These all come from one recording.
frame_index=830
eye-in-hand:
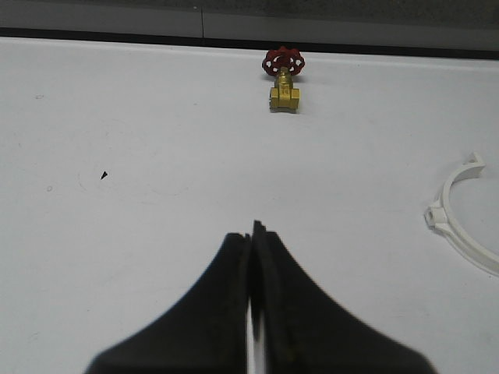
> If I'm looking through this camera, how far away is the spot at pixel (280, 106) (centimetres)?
45.3 centimeters
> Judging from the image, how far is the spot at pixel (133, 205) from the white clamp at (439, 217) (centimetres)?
28.9 centimeters
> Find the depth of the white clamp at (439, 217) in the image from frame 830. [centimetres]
35.8 centimeters
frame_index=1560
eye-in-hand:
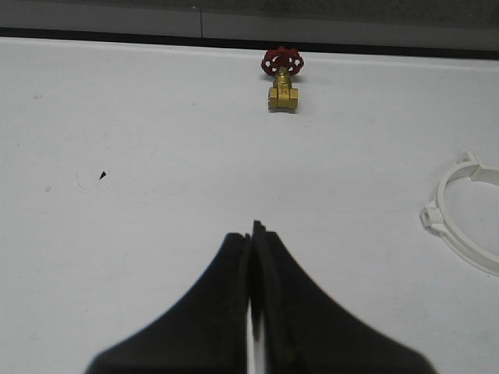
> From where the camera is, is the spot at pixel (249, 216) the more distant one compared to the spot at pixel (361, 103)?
no
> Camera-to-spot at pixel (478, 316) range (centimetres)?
31.7 centimeters
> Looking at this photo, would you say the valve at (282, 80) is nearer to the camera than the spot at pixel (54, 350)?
no
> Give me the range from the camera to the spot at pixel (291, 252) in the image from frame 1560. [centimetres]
34.7 centimeters
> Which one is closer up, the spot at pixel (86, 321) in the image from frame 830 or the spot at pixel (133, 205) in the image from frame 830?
the spot at pixel (86, 321) in the image from frame 830
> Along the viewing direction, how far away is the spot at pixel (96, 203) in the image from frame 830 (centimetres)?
36.7 centimeters
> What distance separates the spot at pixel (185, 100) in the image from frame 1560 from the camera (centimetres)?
46.6 centimeters
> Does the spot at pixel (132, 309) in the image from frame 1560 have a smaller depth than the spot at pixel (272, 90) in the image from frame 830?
yes
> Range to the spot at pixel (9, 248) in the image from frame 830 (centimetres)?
33.5 centimeters
